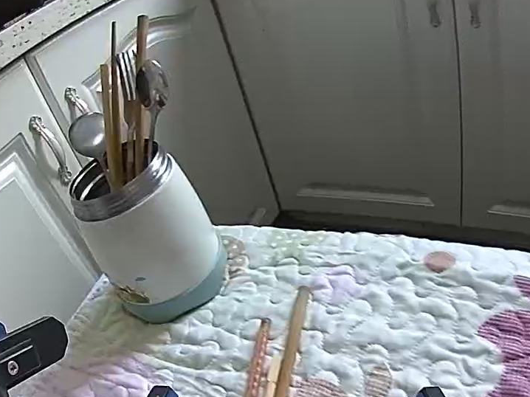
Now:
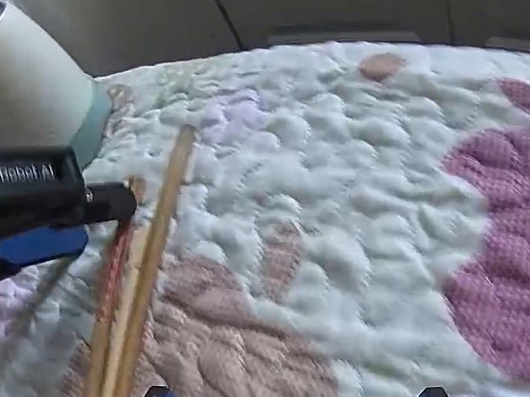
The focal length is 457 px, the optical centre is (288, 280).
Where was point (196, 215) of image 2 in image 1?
[317, 352]
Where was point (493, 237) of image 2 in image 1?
[506, 376]
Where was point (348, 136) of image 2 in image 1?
[418, 309]
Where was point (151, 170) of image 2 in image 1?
[276, 315]
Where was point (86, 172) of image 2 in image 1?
[213, 305]
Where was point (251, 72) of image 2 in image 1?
[346, 252]
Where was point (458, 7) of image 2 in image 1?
[470, 178]
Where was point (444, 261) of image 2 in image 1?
[478, 390]
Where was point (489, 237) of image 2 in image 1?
[504, 375]
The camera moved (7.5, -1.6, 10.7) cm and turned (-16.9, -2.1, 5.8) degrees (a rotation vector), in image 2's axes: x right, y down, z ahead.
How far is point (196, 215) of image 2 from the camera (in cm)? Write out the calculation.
In image 1: (317, 352)
Lens distortion: small
Without the rotation = (317, 352) rotated by (16.9, 2.1, -5.8) degrees = (334, 212)
Shift in x = 334 - 196 = 138 px
Pixels from centre = 334 - 288 = 46 px
Depth = (focal length * move right - pixels from centre * move ahead) / shift = (457 * 7.5 - 46 * 10.7) / 138 = (3427.5 - 492.2) / 138 = 2935.3 / 138 = 21.3 cm
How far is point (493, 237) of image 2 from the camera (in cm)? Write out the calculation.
In image 1: (506, 376)
Lens distortion: too large to triangulate
Depth ≈ 16.3 cm
